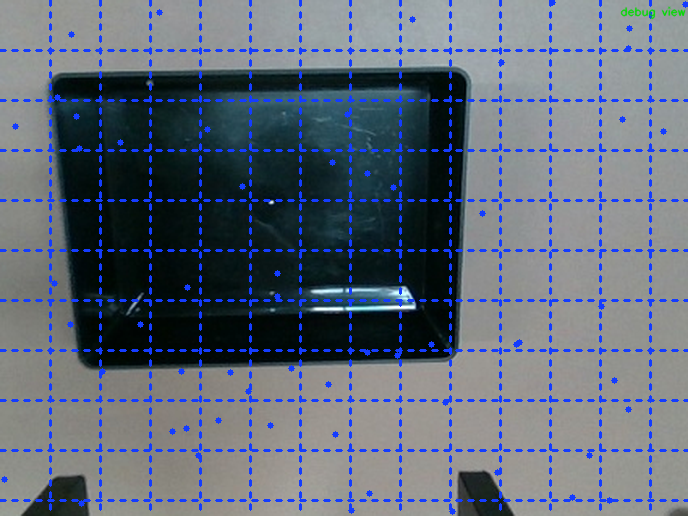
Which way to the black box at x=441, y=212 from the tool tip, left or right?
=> right
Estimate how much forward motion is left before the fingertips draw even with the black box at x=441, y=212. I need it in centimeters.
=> approx. 40.1 centimeters
